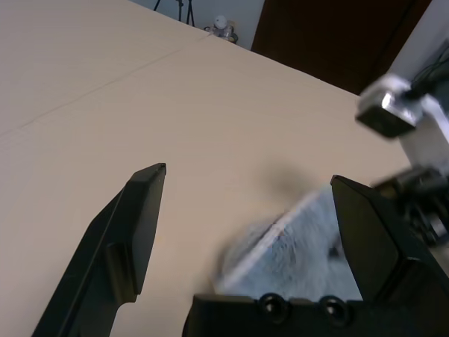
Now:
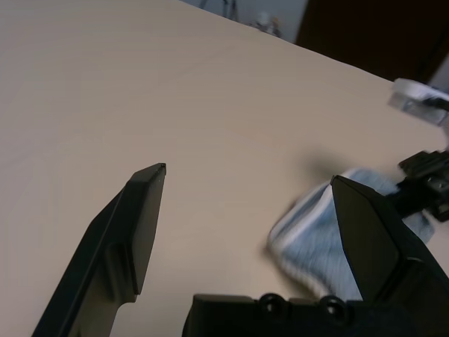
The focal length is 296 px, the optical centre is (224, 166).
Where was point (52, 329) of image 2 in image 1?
on the gripper
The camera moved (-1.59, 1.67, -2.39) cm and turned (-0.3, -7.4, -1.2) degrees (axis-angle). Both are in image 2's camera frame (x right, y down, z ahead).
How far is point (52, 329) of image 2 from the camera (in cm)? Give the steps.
In image 1: it moves with the camera, so can't triangulate
Depth by eye: about 5.8 cm
